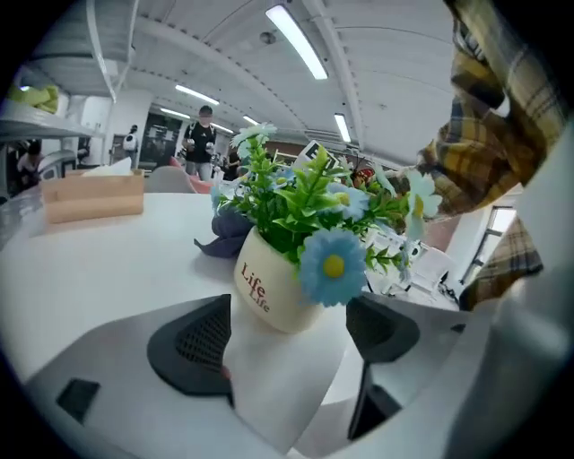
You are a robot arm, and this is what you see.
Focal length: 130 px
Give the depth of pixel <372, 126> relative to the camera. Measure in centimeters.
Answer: Roughly 257.0 cm.
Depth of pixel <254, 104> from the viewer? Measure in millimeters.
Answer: I'd estimate 3196 mm.
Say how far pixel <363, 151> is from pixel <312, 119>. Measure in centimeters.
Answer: About 201.5 cm.
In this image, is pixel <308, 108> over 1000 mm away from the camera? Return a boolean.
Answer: true
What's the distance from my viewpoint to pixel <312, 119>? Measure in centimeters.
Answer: It's roughly 338.5 cm from the lens.
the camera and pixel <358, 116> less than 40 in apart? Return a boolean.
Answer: false
